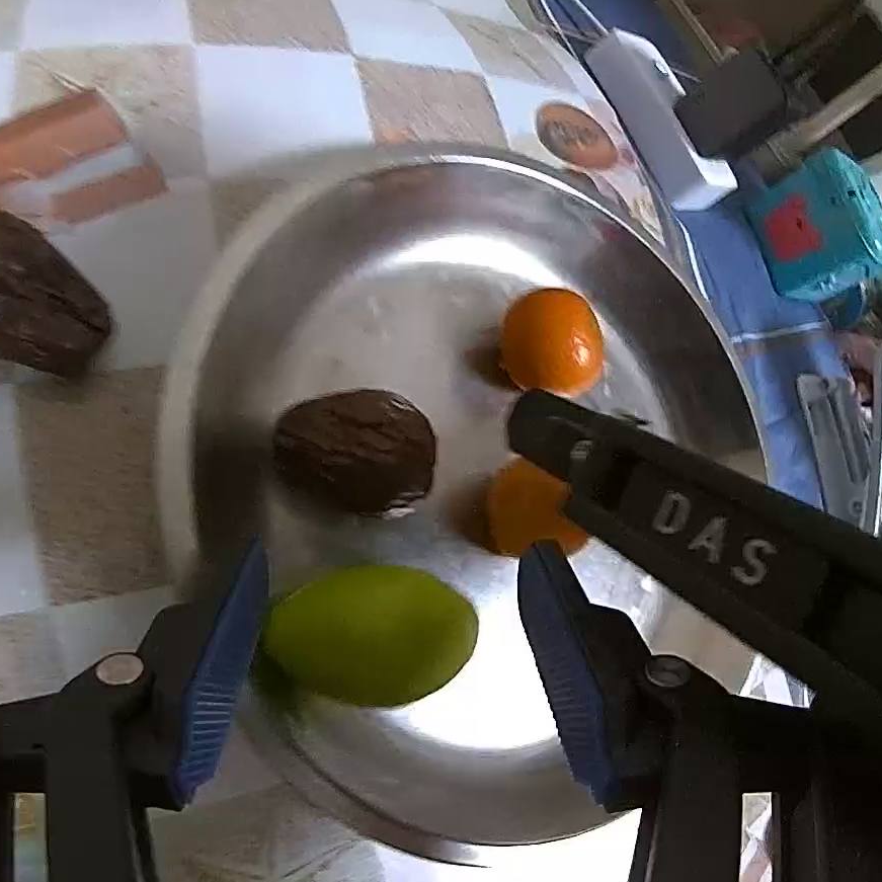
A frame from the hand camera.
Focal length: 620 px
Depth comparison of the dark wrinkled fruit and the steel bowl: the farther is the steel bowl.
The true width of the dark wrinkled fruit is 4.3 centimetres.
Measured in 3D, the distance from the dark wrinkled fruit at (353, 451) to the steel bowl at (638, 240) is 15.0 centimetres.
